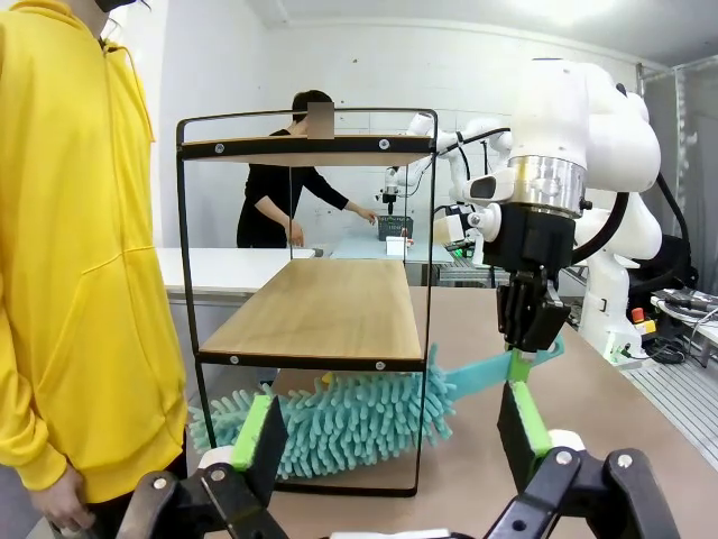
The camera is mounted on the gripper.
is pixel (662, 345) behind pixel (427, 64) depth-wise
Return a boolean.
Answer:
false
Give me the range from the camera to pixel (328, 206). Report lengths in millimetres. Roughly is fine.
Answer:
3568
Say the depth of pixel (57, 121). Report lengths in millimetres. Roughly is fine.
Answer:
322
How far back is pixel (666, 43) relative to pixel (333, 314), as seen by the camera, in millimetres? Roughly is fine.
Answer:
2021
So is pixel (92, 74) further from the camera than 200 mm, would you say? Return a boolean.
Answer:
true
